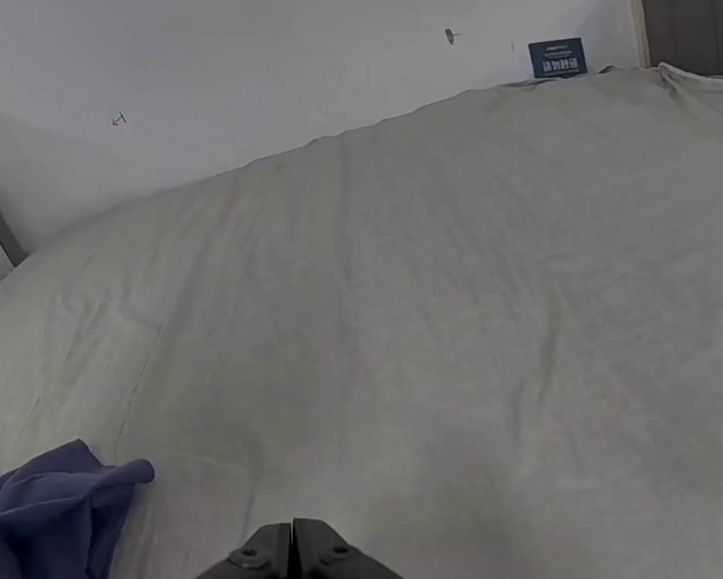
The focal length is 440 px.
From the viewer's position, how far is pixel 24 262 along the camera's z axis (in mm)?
1046

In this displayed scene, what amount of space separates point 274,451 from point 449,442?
0.125m

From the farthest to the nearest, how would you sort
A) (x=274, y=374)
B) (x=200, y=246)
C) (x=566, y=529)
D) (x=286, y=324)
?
(x=200, y=246)
(x=286, y=324)
(x=274, y=374)
(x=566, y=529)

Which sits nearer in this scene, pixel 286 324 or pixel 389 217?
pixel 286 324

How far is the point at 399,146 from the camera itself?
0.836m

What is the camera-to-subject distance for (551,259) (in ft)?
1.332

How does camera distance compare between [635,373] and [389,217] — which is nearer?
[635,373]

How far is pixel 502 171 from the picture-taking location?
60.6 cm

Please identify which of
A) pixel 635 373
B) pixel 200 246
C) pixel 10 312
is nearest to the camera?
pixel 635 373

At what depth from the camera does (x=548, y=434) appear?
0.841 ft

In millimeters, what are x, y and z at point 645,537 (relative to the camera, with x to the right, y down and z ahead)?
(160, 126, 182)

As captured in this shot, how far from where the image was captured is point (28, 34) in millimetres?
944

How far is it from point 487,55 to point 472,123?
44.1 cm

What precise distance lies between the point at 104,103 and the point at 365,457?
1324mm

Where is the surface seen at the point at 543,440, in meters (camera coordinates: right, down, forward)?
(0.118, 0.092, 0.254)

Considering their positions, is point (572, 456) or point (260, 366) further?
point (260, 366)

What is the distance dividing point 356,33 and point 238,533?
1.196m

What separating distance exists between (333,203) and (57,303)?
0.528 m

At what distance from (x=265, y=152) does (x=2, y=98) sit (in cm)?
93.8

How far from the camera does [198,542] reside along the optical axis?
243 millimetres

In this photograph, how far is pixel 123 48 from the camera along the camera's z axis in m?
1.028

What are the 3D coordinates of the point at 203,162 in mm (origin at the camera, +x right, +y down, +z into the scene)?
(-465, -393, 1235)

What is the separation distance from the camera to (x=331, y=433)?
0.301 m
